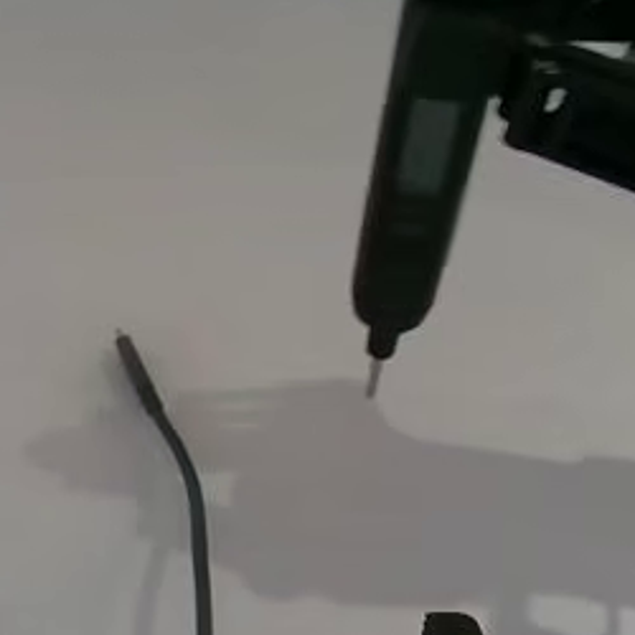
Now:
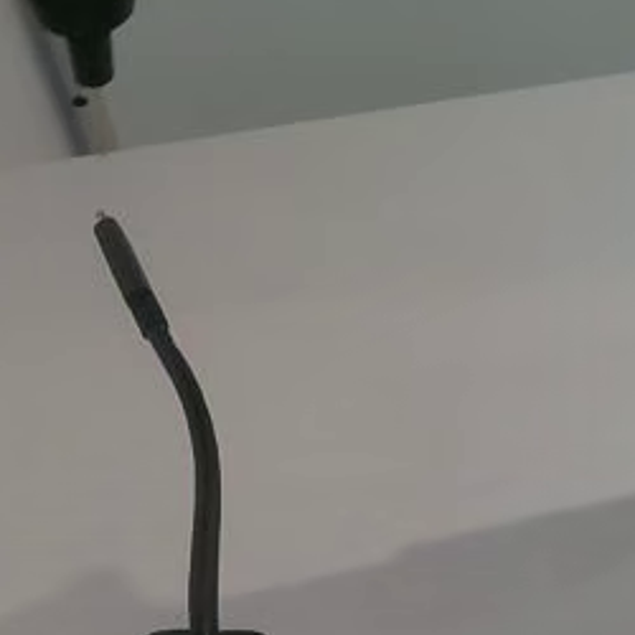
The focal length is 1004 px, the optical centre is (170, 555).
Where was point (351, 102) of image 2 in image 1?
hidden
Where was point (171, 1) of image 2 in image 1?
out of view
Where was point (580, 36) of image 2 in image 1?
out of view
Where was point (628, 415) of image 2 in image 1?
out of view
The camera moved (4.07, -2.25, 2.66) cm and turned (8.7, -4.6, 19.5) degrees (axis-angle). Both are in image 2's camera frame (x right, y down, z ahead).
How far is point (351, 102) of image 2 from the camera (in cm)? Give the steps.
In image 1: hidden, so can't triangulate
Depth ≈ 87.4 cm
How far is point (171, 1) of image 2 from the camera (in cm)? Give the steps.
In image 1: out of view, so can't triangulate
Depth ≈ 84.5 cm
